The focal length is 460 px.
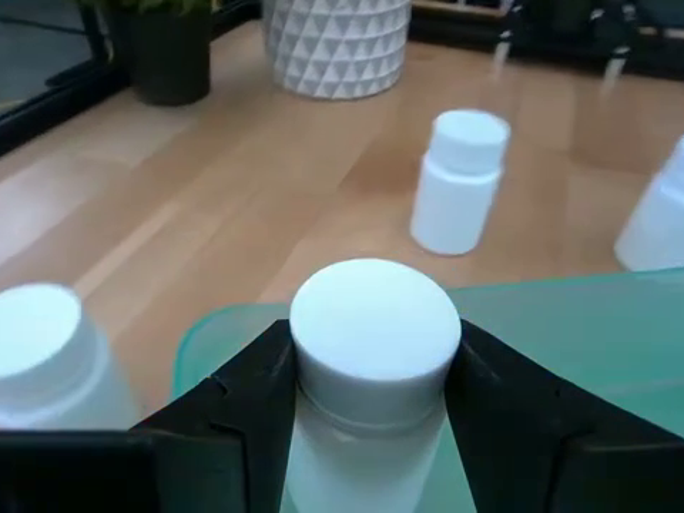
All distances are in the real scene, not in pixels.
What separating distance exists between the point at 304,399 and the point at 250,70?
0.418 m

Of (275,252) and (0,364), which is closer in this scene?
(0,364)

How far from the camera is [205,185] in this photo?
0.300 meters

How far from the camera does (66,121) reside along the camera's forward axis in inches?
14.03

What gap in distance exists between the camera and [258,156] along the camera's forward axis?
33.0 cm

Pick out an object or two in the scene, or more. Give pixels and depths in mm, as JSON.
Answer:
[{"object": "pill bottle", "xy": [374, 362], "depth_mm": 87}]

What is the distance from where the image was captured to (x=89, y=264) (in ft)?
0.787

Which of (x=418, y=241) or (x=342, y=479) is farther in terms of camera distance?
(x=418, y=241)

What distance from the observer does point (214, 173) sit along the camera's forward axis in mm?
312

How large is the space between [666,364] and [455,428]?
150 millimetres

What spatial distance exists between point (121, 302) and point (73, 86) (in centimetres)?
24.8

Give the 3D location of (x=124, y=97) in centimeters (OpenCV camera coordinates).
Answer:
(-19.1, -13.9, 39.3)

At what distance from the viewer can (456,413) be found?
0.093 meters

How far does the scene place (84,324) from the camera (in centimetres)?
13.2

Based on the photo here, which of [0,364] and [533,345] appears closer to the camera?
[0,364]

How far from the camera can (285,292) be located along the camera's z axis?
0.234 meters

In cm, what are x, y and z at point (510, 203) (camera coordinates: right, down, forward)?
(10.7, -3.4, 30.2)

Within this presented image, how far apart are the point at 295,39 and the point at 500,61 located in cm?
23.2
